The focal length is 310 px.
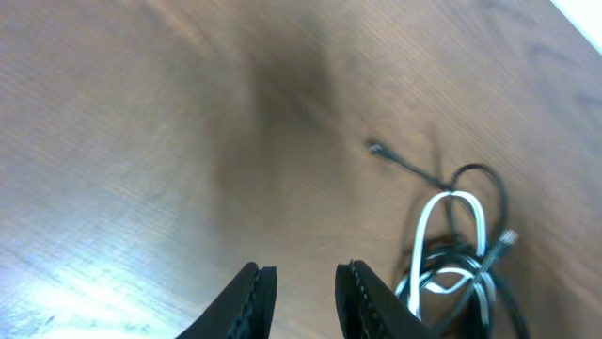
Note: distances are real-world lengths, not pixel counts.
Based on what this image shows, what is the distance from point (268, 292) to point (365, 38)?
0.839ft

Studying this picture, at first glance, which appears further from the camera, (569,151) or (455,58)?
(569,151)

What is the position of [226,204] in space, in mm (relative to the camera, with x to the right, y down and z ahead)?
(-55, 25, 220)

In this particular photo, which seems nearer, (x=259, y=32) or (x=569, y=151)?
(x=259, y=32)

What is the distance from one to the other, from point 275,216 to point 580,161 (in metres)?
0.408

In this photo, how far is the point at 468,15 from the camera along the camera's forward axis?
1.099ft

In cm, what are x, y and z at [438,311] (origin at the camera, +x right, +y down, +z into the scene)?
(12.5, 13.0, 28.0)

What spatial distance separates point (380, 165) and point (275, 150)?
97 millimetres

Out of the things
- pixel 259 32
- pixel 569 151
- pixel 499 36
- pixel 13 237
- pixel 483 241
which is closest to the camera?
pixel 13 237

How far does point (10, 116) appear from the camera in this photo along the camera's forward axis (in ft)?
0.587

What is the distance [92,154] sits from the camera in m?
0.192

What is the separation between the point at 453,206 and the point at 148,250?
0.883 feet

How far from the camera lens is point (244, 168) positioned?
0.227m

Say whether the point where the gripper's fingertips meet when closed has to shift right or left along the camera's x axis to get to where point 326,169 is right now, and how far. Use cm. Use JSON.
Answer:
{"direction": "right", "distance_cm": 2.0}

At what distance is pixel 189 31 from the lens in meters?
0.222

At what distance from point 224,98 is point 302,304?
166mm

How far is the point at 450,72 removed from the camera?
12.41 inches

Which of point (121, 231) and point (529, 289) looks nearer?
point (121, 231)

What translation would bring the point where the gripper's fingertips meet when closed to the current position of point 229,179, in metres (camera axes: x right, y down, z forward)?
(-0.053, -0.027, 0.127)

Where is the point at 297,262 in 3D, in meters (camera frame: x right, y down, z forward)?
(-0.004, 0.071, 0.235)

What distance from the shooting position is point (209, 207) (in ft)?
0.705

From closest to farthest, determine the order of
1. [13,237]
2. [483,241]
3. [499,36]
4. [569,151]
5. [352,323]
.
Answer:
1. [352,323]
2. [13,237]
3. [483,241]
4. [499,36]
5. [569,151]

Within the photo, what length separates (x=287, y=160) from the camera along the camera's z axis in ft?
0.787

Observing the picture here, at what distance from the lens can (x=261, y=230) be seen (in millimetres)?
227

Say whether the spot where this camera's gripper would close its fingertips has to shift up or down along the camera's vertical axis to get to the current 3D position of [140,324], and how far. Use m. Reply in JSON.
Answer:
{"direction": "down", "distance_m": 0.064}

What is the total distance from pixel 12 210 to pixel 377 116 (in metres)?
0.266

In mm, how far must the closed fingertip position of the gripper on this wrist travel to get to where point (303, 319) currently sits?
158
